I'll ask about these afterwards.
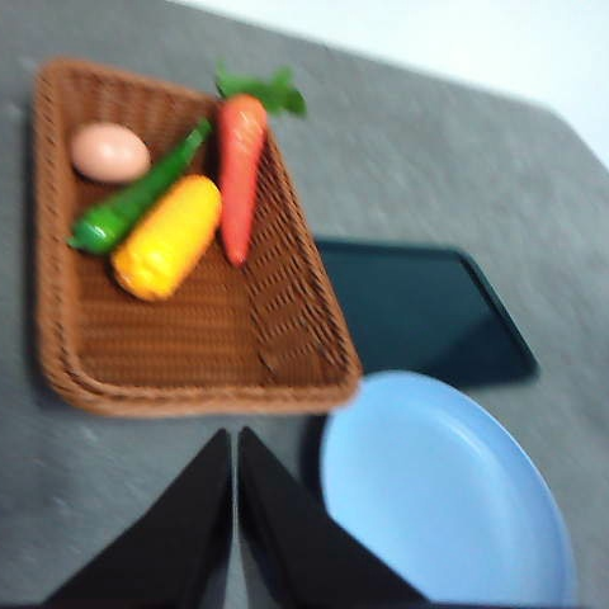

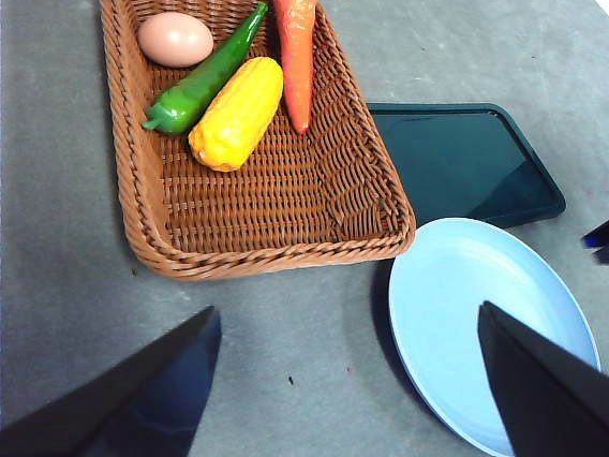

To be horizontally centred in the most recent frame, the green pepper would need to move right.
